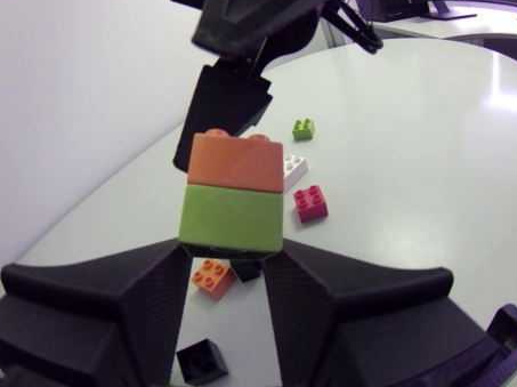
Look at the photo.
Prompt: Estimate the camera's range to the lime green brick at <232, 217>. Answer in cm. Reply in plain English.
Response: The lime green brick at <232, 217> appears at a camera distance of 8.3 centimeters.

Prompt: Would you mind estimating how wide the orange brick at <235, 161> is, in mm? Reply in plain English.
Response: To grasp the orange brick at <235, 161>, the gripper must open about 18 millimeters.

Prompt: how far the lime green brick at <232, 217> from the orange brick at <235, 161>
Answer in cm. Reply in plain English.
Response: In the real scene, the lime green brick at <232, 217> and the orange brick at <235, 161> are separated by 1.9 centimeters, point to point.

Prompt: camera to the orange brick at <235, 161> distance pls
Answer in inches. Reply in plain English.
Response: The camera is separated from the orange brick at <235, 161> by 3.5 inches.

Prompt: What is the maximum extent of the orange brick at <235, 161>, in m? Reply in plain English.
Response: At its longest, the orange brick at <235, 161> measures roughly 0.032 meters.

